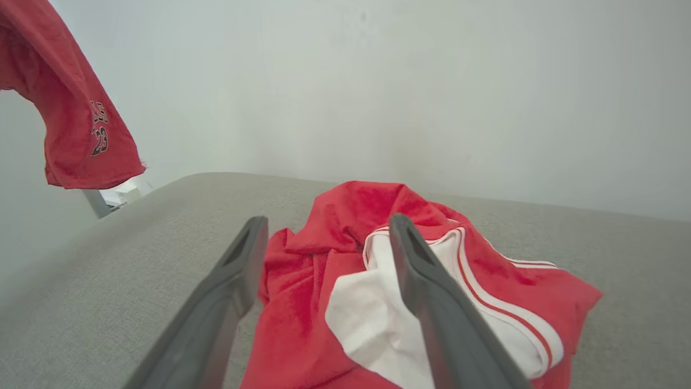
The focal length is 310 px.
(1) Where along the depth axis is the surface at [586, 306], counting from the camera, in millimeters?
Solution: 178 millimeters
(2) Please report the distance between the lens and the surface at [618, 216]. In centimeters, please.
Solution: 35.2 centimeters
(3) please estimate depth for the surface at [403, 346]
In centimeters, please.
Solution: 15.1 centimeters
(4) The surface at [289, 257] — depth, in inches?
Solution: 10.2 inches
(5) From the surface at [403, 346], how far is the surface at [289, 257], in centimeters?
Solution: 13.5 centimeters
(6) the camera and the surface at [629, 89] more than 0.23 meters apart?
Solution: yes
